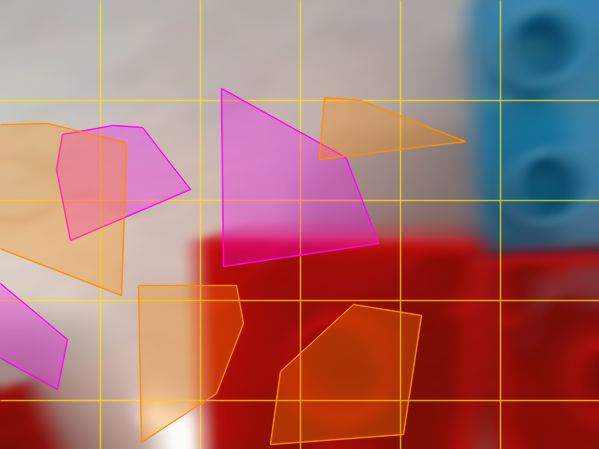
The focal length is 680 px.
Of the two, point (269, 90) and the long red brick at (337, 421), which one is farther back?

Point (269, 90).

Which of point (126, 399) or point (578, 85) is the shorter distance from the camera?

Point (578, 85).

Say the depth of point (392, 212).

4.2 in.

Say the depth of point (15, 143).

4.6 in.

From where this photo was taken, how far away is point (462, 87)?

4.1 in.

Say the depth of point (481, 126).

3.3 in.

